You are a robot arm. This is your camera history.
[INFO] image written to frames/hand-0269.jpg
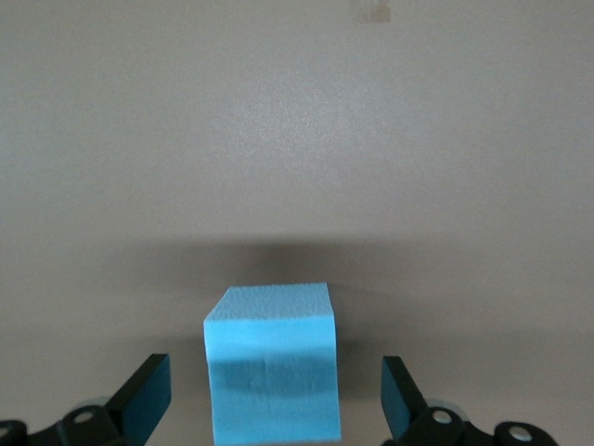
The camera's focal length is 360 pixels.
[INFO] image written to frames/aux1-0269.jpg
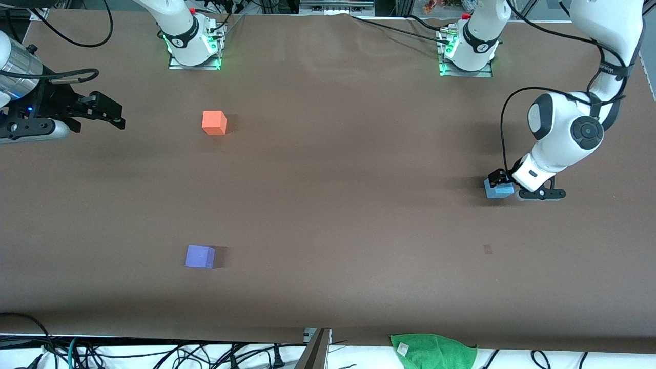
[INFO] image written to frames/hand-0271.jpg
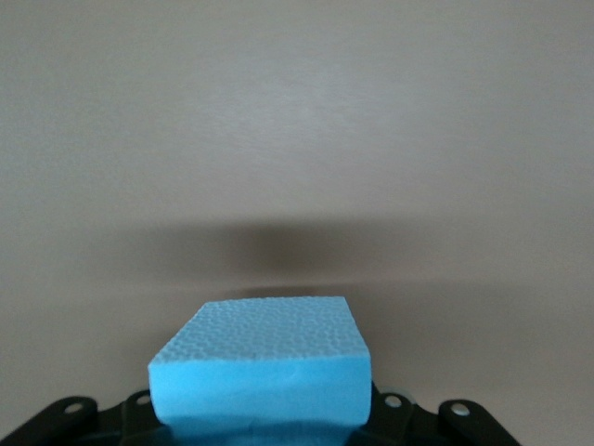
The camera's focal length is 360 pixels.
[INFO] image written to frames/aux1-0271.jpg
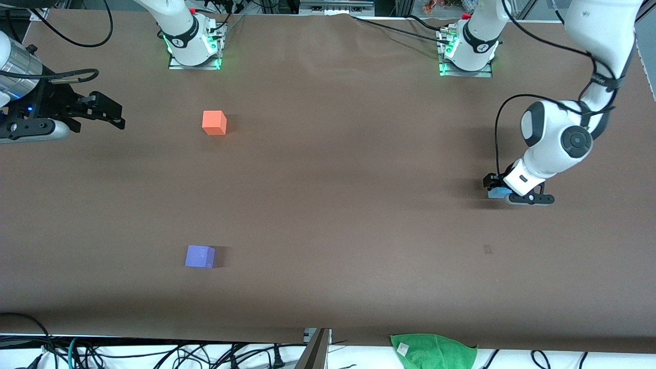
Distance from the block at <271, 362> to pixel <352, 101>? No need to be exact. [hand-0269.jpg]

Approximately 14cm

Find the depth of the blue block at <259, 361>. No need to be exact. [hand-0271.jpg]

Approximately 10cm

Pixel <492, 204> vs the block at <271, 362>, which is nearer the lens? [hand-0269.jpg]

The block at <271, 362>

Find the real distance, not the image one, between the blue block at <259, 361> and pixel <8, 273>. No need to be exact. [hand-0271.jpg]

Approximately 17cm

